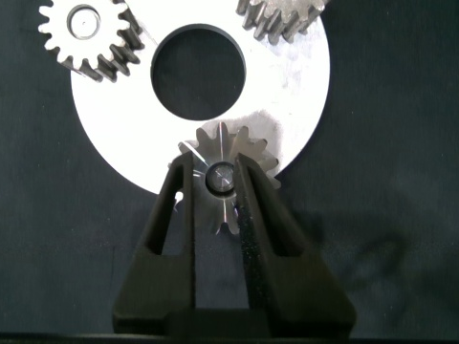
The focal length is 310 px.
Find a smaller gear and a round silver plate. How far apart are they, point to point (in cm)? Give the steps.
Smaller gear: pixel (92, 28), depth ≈ 14.0 cm
Round silver plate: pixel (136, 132), depth ≈ 17.3 cm
Offset across the image ≈ 4.6 cm
Depth offset = 17.3 - 14.0 = 3.3 cm
Distance = √(offset across the image² + depth offset²) = √(4.6² + 3.3²) = 5.7 cm
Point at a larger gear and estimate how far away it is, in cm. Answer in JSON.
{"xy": [215, 151], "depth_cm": 14.3}
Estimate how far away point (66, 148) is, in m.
0.180
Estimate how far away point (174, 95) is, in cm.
17.6
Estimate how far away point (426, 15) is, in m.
0.169
